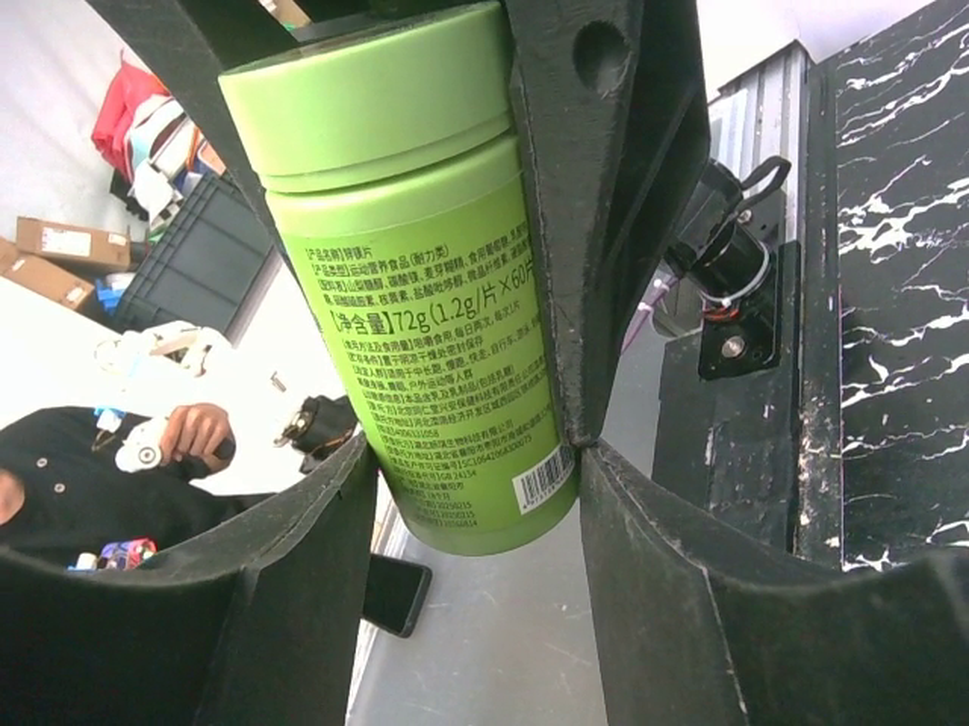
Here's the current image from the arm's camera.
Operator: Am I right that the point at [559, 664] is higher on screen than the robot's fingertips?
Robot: No.
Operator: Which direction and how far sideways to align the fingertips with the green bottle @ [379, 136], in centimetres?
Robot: The TCP must translate sideways to align with the green bottle @ [379, 136], by 1.4 centimetres left.
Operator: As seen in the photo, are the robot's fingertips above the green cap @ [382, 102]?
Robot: No.
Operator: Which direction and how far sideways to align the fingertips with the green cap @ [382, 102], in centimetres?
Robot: The TCP must translate sideways to align with the green cap @ [382, 102], by 1.3 centimetres left.
